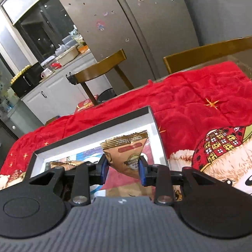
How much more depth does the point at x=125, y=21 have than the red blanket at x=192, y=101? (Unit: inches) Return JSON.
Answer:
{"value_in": 25.8}
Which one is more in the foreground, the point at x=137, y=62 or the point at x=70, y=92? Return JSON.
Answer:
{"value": "point at x=137, y=62"}
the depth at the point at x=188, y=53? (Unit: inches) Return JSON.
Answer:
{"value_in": 17.0}
